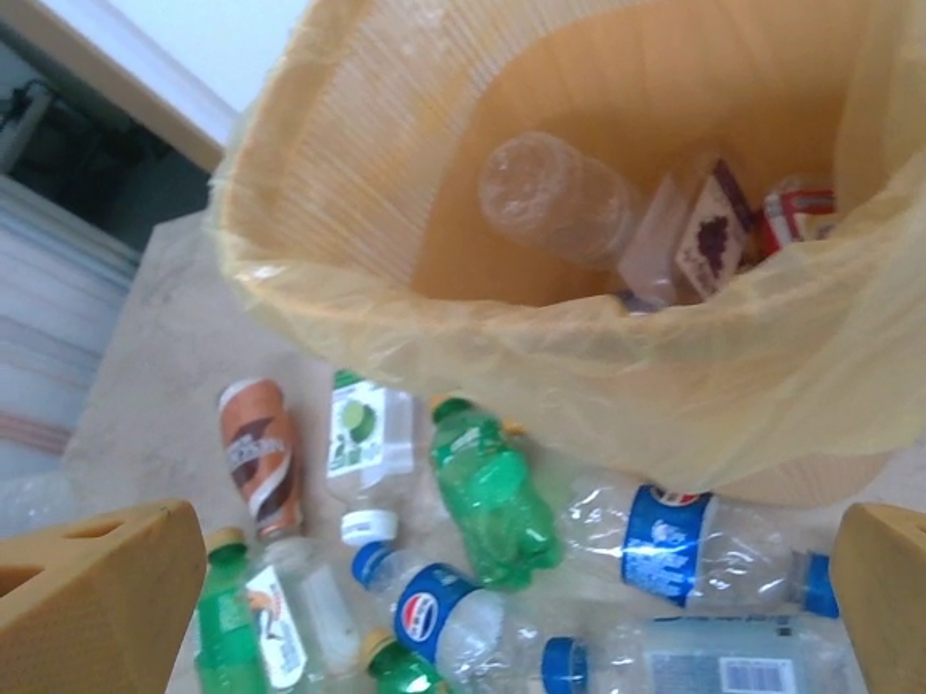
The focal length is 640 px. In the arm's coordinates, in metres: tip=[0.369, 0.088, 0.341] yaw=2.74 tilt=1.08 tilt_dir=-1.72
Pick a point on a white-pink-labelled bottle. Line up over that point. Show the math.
White-pink-labelled bottle: pixel (710, 226)
Spot straight below the gripper: (764, 646)
Error right in the picture ≈ 0.018 m, ignoring height (the point only appears left of the landing spot because of the viewpoint)
Error up in the picture ≈ 0.216 m
Picture right, in the arm's axes = (cos(yaw), sin(yaw)) = (cos(2.74), sin(2.74)) = (-0.920, 0.391)
Picture up, in the arm's axes = (-sin(yaw), cos(yaw)) = (-0.391, -0.920)
Move = error right · picture right + error up · picture up = 0.018 · (-0.920, 0.391) + 0.216 · (-0.391, -0.920) = (-0.101, -0.192) m
Target = tip + move = (0.369, 0.088) + (-0.101, -0.192) = (0.268, -0.104) m
Distance to move = √((-0.101)² + (-0.192)²) = 0.217 m
Already lined up (within 0.02 m)? 0.217 ≥ 0.02, so no
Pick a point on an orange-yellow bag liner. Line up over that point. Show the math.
Orange-yellow bag liner: pixel (323, 113)
Spot straight below the gripper: (764, 646)
Error right in the picture ≈ -0.115 m
Error up in the picture ≈ 0.194 m
Picture right, in the arm's axes = (cos(yaw), sin(yaw)) = (cos(2.74), sin(2.74)) = (-0.920, 0.391)
Picture up, in the arm's axes = (-sin(yaw), cos(yaw)) = (-0.391, -0.920)
Move = error right · picture right + error up · picture up = -0.115 · (-0.920, 0.391) + 0.194 · (-0.391, -0.920) = (0.030, -0.223) m
Target = tip + move = (0.369, 0.088) + (0.030, -0.223) = (0.399, -0.135) m
Distance to move = √(0.030² + (-0.223)²) = 0.225 m
Already lined up (within 0.02 m)? 0.225 ≥ 0.02, so no
